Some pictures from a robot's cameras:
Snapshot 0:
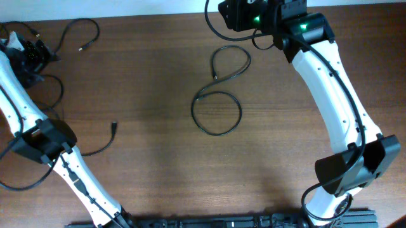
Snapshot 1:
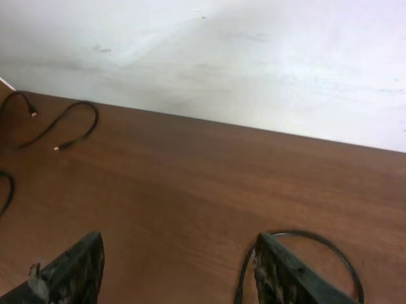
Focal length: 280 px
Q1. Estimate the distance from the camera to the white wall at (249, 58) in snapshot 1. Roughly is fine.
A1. Roughly 365 mm.

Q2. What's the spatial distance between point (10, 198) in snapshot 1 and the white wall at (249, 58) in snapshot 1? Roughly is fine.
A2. I'd say 587 mm.

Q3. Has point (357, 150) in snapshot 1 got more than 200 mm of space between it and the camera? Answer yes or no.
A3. Yes

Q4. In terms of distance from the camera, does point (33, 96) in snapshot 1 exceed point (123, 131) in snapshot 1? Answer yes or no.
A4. Yes

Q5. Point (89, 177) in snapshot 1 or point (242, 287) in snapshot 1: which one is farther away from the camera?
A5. Point (89, 177) in snapshot 1 is the farther one.

